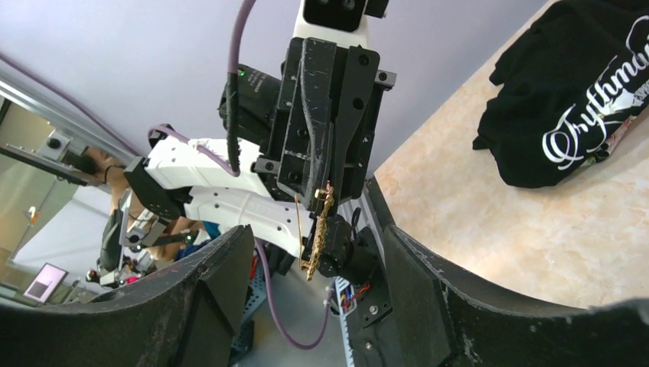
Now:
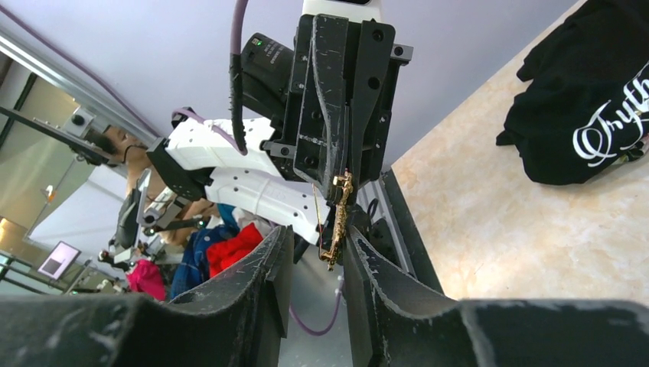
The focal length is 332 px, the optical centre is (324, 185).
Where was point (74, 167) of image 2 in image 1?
[57, 187]
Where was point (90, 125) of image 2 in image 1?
[67, 148]
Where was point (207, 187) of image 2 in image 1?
[186, 205]
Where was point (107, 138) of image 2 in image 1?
[90, 157]
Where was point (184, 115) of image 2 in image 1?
[163, 133]
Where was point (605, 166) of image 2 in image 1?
[574, 168]
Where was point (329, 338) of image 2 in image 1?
[319, 351]
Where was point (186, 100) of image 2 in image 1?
[166, 118]
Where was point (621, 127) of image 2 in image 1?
[586, 130]
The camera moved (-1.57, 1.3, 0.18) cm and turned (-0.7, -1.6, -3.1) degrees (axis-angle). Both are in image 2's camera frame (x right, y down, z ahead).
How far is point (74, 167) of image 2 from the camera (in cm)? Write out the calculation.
Same point in image 1: (57, 187)
Lens distortion: small
Without the rotation = (57, 187) rotated by (0.7, 1.6, 3.1) degrees = (72, 169)
Parallax in x = 72 − 74 = -2 px, too small to triangulate
Estimated depth ≈ 314.9 cm
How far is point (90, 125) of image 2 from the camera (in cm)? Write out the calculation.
Same point in image 1: (67, 148)
Lens distortion: small
Without the rotation = (67, 148) rotated by (0.7, 1.6, 3.1) degrees = (84, 131)
Parallax in x = 84 − 90 = -6 px, too small to triangulate
Estimated depth ≈ 72.1 cm
